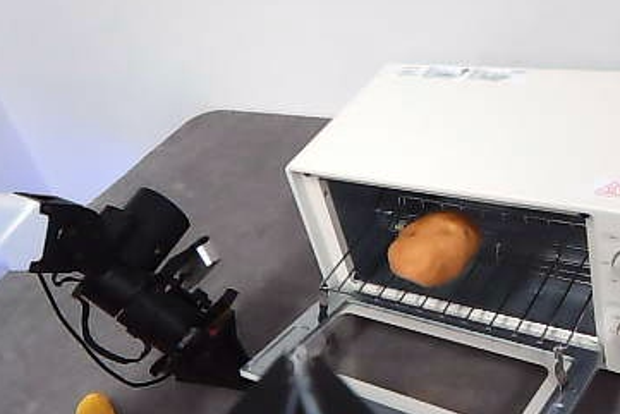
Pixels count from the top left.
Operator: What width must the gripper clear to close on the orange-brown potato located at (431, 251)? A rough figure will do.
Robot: roughly 3in
